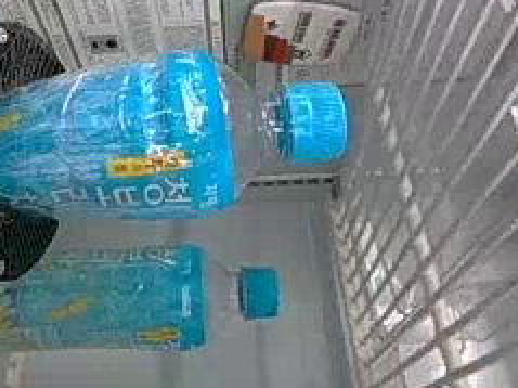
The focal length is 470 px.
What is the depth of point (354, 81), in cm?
34.2
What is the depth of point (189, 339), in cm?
27.6
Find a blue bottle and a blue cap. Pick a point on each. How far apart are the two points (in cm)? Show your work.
Blue bottle: at (150, 298), depth ≈ 27.2 cm
Blue cap: at (259, 276), depth ≈ 28.9 cm
Gap across the image ≈ 6.5 cm
Depth gap = 28.9 − 27.2 = 1.7 cm
Distance = √(gap across the image² + depth gap²) = √(6.5² + 1.7²) = 6.7 cm
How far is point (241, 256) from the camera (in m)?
0.453
